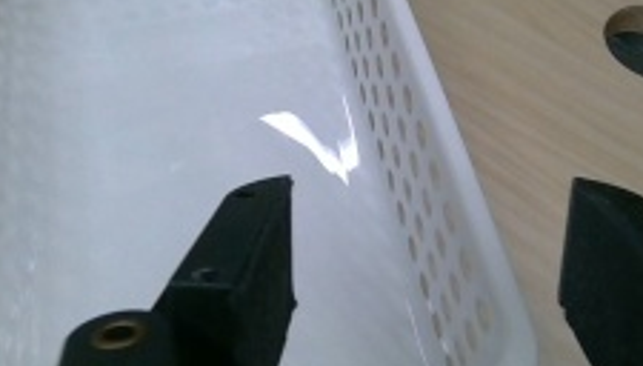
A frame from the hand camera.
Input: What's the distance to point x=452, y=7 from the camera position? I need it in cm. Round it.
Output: 29 centimeters
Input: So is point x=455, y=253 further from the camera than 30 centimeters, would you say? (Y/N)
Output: N
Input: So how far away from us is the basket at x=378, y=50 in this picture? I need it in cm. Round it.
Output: 21 centimeters
